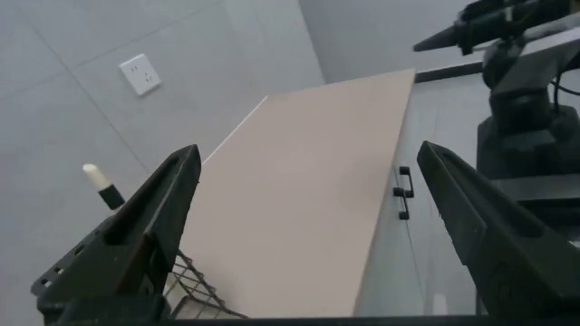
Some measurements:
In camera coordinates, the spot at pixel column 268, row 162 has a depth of 82.5 centimetres.
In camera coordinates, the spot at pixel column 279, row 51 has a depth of 138.8 centimetres.
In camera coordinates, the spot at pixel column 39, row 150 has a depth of 59.8 centimetres.
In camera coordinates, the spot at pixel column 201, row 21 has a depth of 97.2 centimetres.
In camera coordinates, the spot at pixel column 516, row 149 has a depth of 50.0 centimetres.
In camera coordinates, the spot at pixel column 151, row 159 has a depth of 81.4 centimetres.
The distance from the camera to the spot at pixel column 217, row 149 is 102.4 centimetres.
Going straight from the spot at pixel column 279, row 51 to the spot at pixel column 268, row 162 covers 78.0 centimetres.
